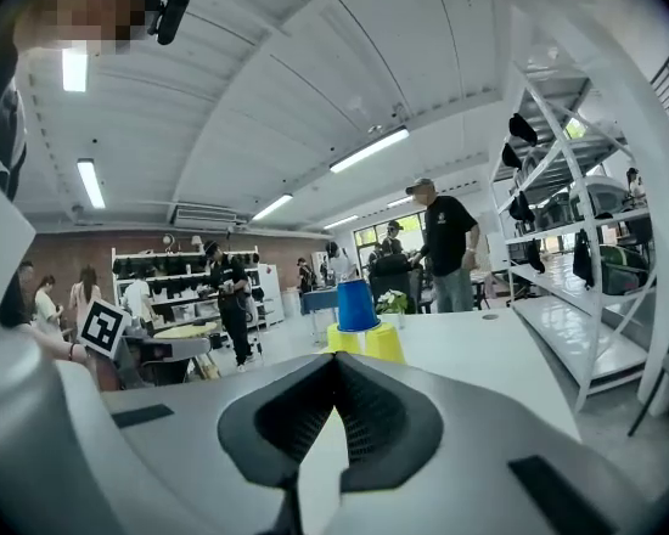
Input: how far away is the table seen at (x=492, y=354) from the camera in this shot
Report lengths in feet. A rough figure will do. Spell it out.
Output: one foot
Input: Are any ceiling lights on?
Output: Yes
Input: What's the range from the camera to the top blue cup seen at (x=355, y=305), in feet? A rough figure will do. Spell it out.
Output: one foot
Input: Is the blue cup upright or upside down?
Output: The blue cup is upside down.
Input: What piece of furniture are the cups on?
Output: Table
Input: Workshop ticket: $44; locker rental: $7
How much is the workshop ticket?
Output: $44
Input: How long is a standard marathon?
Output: About 42.2 kilometres
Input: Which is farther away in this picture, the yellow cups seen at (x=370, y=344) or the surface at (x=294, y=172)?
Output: the surface at (x=294, y=172)
